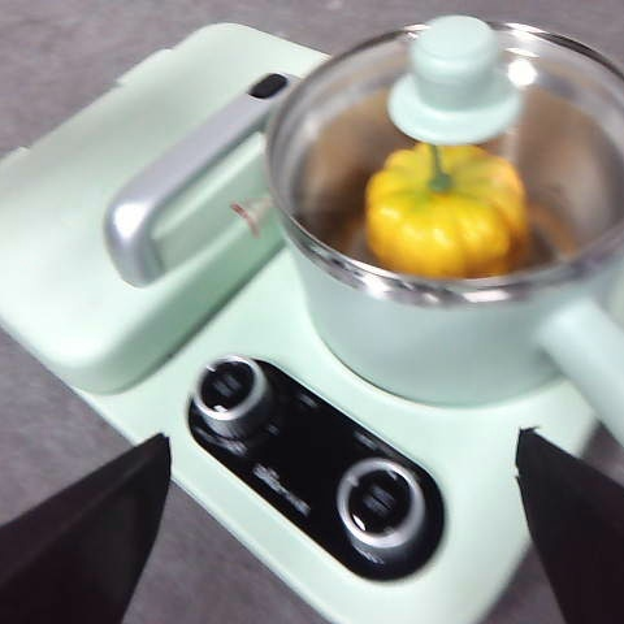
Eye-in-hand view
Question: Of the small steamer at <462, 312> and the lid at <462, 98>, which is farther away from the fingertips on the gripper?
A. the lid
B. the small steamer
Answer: A

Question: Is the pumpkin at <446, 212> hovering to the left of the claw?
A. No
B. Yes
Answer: A

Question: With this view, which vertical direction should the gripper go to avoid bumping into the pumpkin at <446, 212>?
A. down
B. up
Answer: A

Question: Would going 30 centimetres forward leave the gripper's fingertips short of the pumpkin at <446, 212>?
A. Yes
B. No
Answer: B

